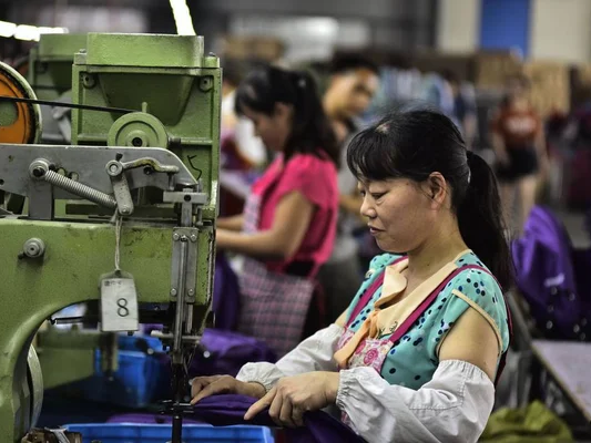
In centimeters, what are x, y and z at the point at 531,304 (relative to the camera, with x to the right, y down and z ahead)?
(88, 31, 422)

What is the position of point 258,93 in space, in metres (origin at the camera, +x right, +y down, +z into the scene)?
(-0.12, -0.43, 3.77)

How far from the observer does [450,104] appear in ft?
35.7

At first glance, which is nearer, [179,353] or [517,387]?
[179,353]

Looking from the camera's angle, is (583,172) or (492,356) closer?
(492,356)

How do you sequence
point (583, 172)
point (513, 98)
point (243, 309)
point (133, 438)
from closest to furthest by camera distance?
1. point (133, 438)
2. point (243, 309)
3. point (513, 98)
4. point (583, 172)

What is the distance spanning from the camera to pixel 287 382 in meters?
1.94

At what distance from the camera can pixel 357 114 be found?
20.2 feet

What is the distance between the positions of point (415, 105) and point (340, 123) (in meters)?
3.62

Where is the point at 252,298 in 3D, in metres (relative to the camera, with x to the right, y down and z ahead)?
(-0.14, 0.25, 3.71)

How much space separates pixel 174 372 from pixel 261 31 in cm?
1699

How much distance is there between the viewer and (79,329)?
2.86 m

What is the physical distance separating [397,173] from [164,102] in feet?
1.44

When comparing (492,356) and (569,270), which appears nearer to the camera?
(492,356)

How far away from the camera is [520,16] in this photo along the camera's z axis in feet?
57.3

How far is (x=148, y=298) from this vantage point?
1.84m

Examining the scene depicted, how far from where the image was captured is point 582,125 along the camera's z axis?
12638mm

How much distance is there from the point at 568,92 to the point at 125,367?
38.2 ft

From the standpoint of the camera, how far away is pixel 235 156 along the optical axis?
7119mm

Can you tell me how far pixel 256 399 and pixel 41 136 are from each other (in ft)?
2.35

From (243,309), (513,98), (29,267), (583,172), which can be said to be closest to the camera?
(29,267)

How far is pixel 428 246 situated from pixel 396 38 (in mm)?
17080

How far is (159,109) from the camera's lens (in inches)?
81.2
